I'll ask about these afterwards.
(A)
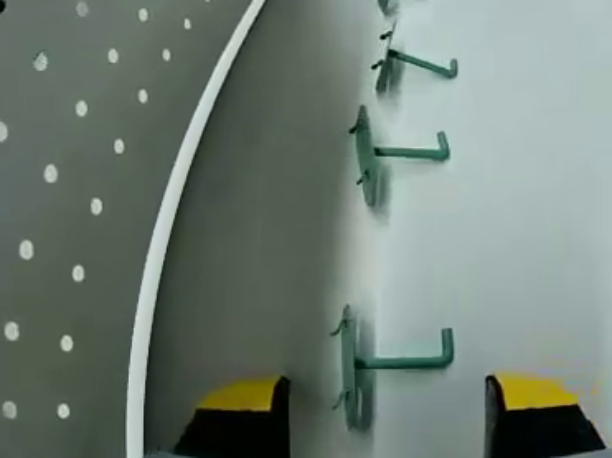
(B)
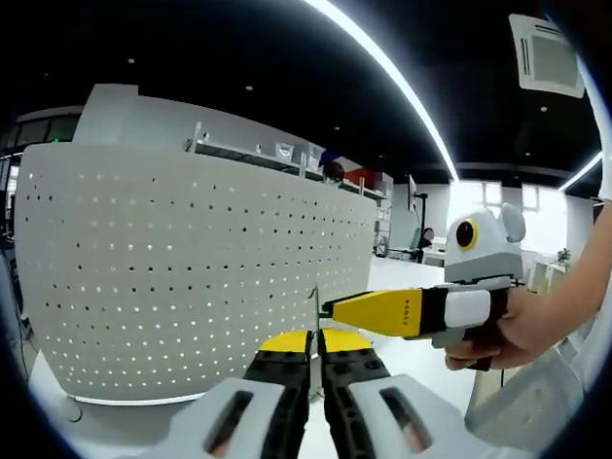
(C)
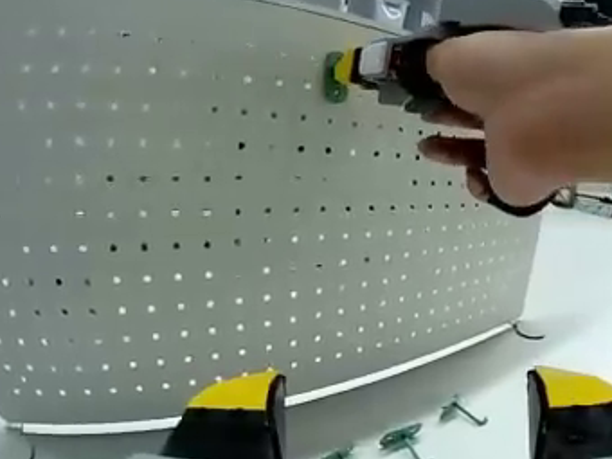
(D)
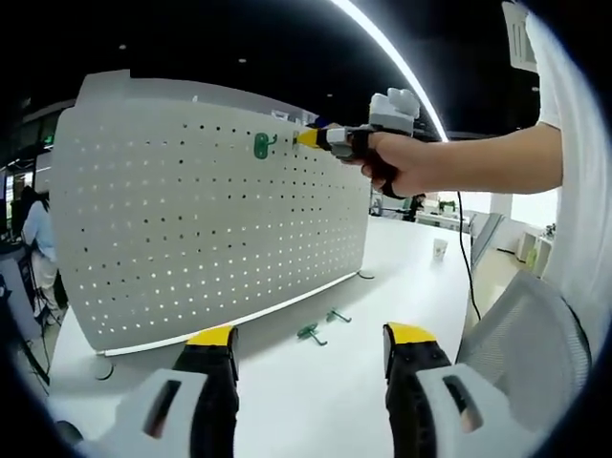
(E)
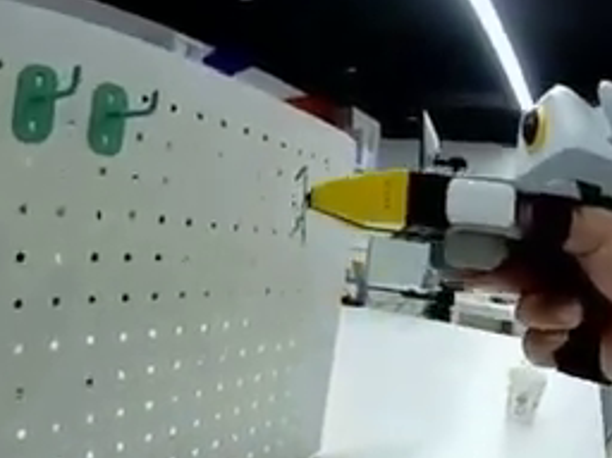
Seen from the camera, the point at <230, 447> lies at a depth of 40.7 centimetres.
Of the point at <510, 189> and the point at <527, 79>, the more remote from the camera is the point at <527, 79>.
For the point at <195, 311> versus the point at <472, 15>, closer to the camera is the point at <195, 311>.
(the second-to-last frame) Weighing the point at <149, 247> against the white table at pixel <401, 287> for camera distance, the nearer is the point at <149, 247>.
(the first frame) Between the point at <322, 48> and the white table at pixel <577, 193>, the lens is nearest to the white table at pixel <577, 193>.
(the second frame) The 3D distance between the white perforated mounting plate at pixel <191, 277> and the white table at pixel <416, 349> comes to 53.1 centimetres.
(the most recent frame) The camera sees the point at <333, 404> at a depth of 77.6 centimetres.
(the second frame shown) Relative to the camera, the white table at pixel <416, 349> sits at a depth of 41.2 centimetres.
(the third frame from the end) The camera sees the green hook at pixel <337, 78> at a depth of 29.4 centimetres.
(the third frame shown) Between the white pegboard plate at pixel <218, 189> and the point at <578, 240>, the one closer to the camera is the white pegboard plate at pixel <218, 189>.
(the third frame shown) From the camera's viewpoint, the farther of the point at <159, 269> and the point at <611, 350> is the point at <611, 350>.
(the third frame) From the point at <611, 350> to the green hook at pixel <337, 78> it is 54.6 centimetres.
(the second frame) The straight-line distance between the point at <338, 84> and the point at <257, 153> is 135.7 centimetres.
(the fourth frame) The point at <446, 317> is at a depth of 35.9 centimetres.
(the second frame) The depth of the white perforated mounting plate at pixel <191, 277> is 22.6 centimetres.
